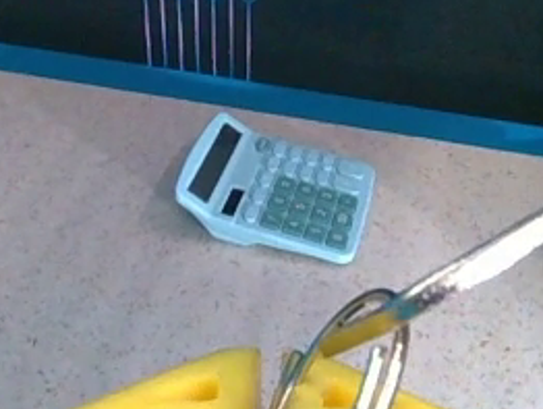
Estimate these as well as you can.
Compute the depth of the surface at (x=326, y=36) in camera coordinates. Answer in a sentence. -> The distance between the camera and the surface at (x=326, y=36) comes out to 0.769 meters.
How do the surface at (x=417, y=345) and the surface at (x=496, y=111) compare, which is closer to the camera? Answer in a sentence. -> Measured from the camera, the closer of the surface at (x=417, y=345) and the surface at (x=496, y=111) is the surface at (x=417, y=345).
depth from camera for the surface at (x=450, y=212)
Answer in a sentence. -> The picture puts the surface at (x=450, y=212) at a depth of 0.656 meters.
